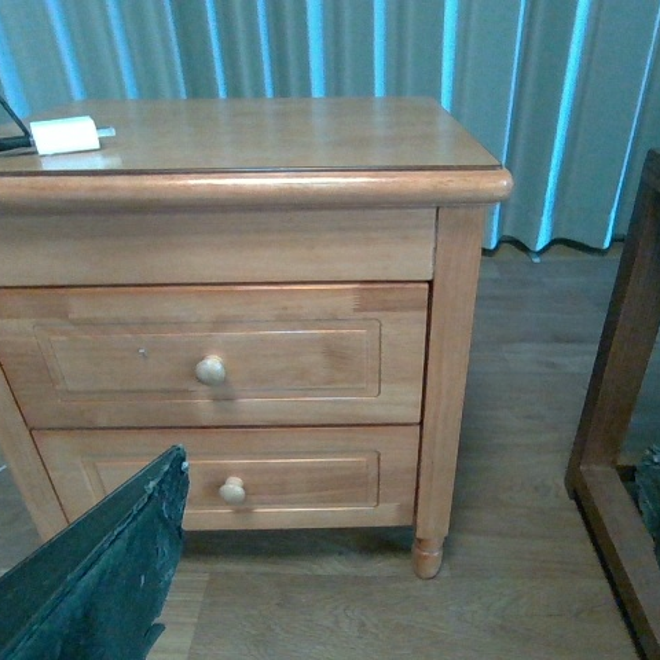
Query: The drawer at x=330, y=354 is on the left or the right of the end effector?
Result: Left
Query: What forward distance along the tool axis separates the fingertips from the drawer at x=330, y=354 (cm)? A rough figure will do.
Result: 33 cm
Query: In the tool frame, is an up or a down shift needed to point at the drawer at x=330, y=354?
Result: Down
